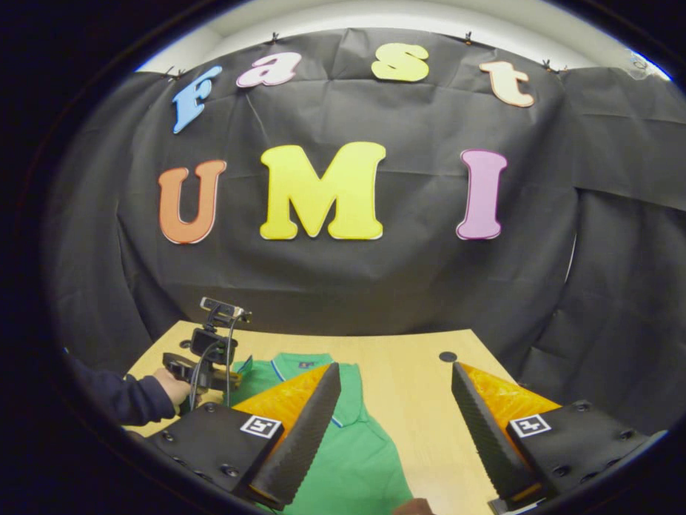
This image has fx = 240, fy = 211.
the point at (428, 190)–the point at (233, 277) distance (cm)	65.9
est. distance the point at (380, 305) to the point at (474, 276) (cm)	31.7
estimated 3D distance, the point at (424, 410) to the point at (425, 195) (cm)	62.6
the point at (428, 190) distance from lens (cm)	62.5
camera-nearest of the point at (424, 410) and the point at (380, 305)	point at (424, 410)
